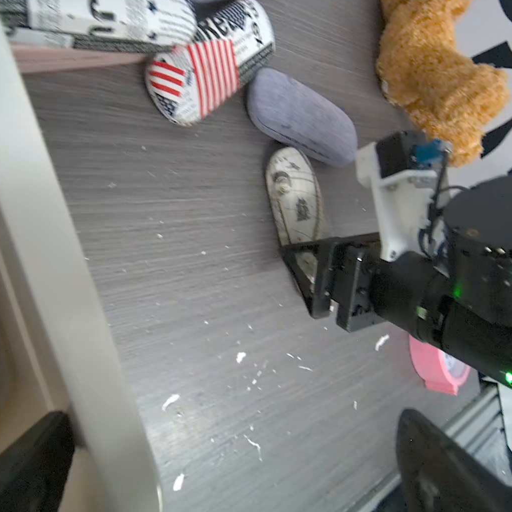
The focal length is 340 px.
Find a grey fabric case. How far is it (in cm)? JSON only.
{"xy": [291, 112], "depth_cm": 35.0}
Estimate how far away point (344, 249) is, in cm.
27.0
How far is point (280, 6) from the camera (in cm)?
40.9
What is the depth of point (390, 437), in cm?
43.8
